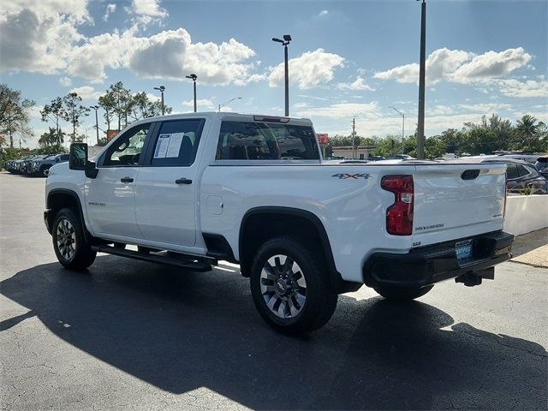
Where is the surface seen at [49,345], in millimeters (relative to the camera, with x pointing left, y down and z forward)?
(1910, 1189, 4195)

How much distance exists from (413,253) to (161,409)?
207 cm

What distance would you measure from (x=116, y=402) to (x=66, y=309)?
7.39 ft

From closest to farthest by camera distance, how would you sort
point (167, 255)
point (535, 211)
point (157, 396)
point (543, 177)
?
1. point (157, 396)
2. point (167, 255)
3. point (535, 211)
4. point (543, 177)

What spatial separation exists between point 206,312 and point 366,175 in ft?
7.79

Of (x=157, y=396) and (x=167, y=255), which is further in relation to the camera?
(x=167, y=255)

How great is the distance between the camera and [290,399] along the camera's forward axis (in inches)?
128

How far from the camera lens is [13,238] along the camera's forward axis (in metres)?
9.50

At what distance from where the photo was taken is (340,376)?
11.8 ft

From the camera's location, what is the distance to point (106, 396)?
3307 millimetres

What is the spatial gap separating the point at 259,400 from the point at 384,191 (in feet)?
5.64

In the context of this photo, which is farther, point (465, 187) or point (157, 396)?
point (465, 187)

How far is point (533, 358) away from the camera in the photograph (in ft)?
13.1

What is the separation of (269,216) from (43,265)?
4.34 m

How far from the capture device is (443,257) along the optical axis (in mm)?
3797

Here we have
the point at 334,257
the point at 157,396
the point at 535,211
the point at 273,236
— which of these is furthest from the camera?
the point at 535,211

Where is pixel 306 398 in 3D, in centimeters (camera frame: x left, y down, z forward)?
(-21, 128, 328)

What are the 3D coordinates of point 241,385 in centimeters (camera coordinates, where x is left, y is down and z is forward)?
(23, 126, 346)

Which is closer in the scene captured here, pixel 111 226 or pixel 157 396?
pixel 157 396

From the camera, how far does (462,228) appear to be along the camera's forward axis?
13.8 ft

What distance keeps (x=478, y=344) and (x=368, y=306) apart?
1315 millimetres

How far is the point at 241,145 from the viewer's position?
5488 millimetres

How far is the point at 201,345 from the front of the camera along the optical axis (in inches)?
166
